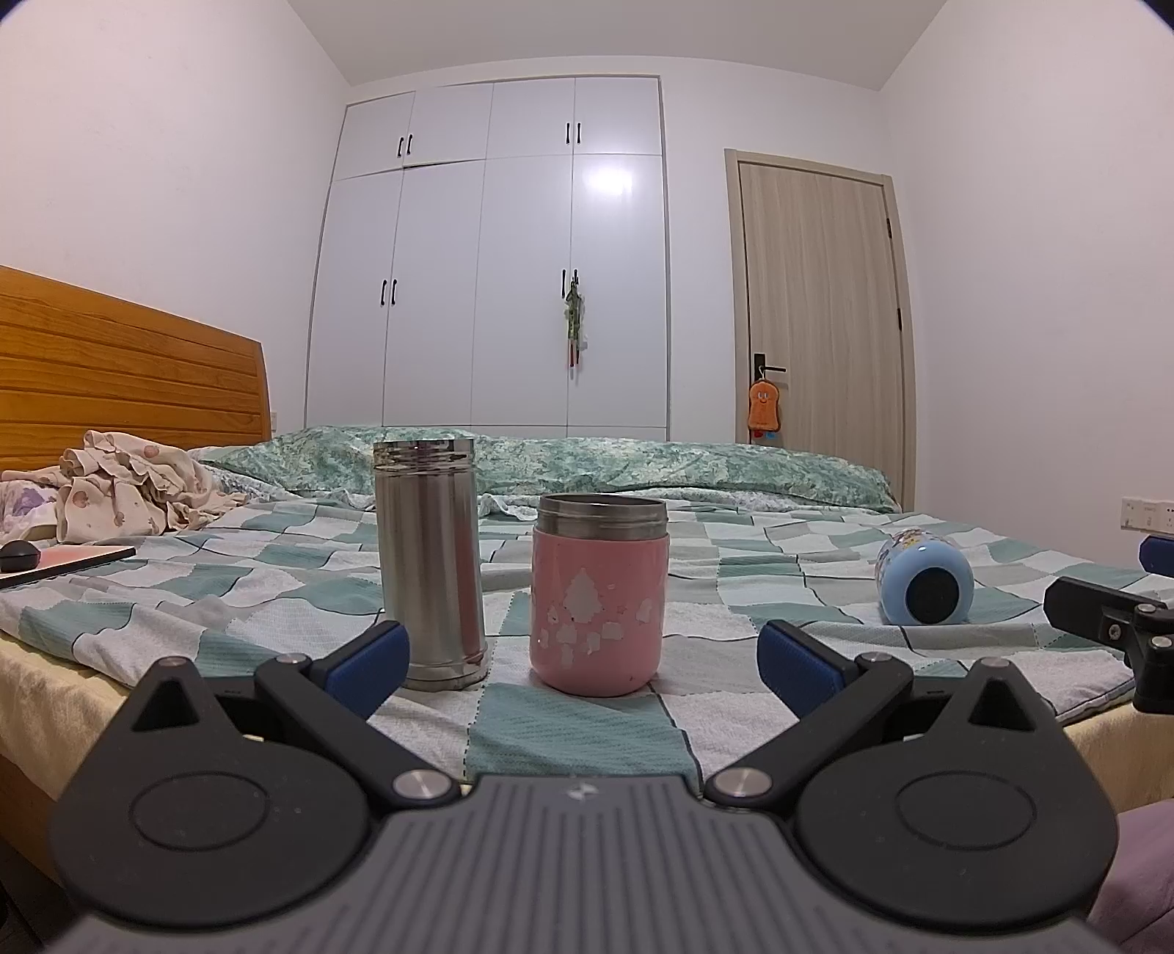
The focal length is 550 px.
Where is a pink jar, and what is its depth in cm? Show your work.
Position in the image: (600, 604)
Edge pixels: (530, 592), (665, 598)
Apparent size = sqrt((665 - 530)**2 + (598 - 592)**2) = 135 px
Real size ~ 7.9 cm
Distance = focal length * real size / apparent size = 550 * 7.9 / 135 = 32.2 cm
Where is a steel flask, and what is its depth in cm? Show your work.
Position in the image: (430, 563)
Edge pixels: (380, 568), (480, 561)
Apparent size = sqrt((480 - 380)**2 + (568 - 561)**2) = 100 px
Real size ~ 6.1 cm
Distance = focal length * real size / apparent size = 550 * 6.1 / 100 = 33.5 cm
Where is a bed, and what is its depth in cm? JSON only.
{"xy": [734, 558], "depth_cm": 67.4}
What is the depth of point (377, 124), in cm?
237.5
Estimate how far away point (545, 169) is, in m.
2.355
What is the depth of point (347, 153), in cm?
239.3
